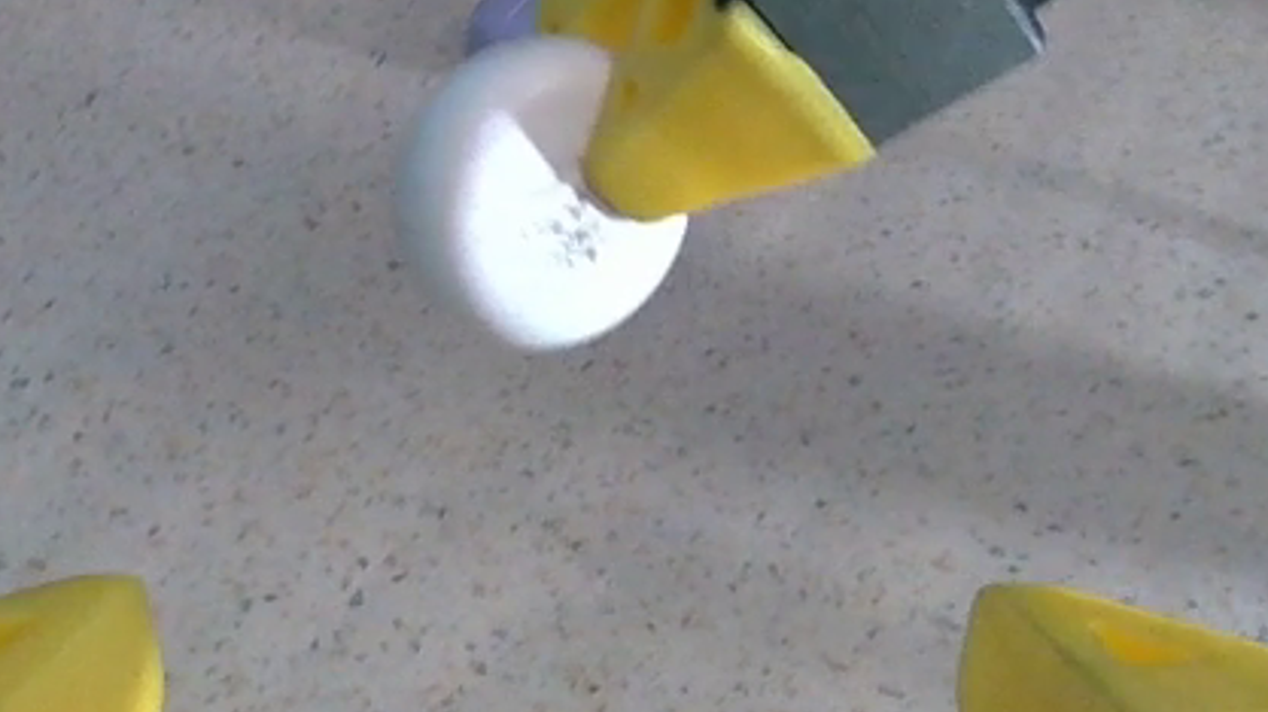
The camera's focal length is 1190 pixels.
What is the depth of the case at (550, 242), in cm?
18.6
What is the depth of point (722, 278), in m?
0.381
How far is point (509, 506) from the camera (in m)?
0.314
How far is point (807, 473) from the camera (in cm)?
33.2
